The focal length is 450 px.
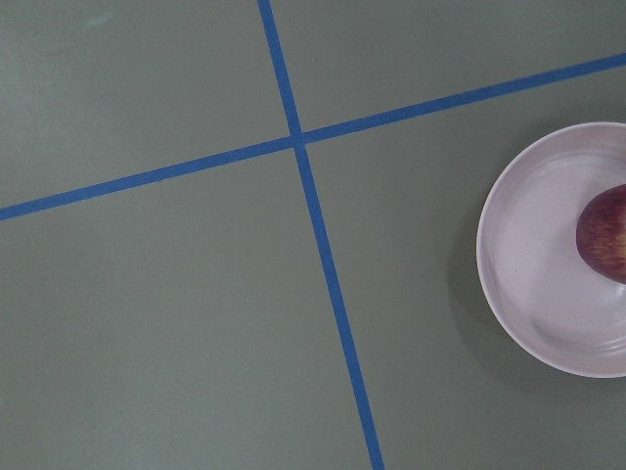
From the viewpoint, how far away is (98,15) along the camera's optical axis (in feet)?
1.268

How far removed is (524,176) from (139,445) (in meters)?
0.389

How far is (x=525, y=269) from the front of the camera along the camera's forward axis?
0.372 m

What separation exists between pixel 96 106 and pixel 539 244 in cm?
38.8

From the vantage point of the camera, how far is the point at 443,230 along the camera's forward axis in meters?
0.380

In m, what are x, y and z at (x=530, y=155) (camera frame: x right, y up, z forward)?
(0.170, 0.064, 0.354)

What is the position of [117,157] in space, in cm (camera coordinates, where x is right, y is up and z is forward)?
(-16.5, 6.8, 38.5)

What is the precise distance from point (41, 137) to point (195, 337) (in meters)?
0.215

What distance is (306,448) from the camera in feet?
1.249

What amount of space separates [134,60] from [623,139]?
40.5 cm

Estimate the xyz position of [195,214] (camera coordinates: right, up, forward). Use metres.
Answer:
(-0.100, 0.019, 0.384)

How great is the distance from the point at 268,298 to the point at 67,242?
0.580 ft

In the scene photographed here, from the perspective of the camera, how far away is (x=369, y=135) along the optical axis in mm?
382

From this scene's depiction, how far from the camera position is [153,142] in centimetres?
38.5

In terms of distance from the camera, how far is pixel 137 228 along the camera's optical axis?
38.4 cm

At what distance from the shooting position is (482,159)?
0.380 m

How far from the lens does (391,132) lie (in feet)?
1.252

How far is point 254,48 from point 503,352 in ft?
1.081
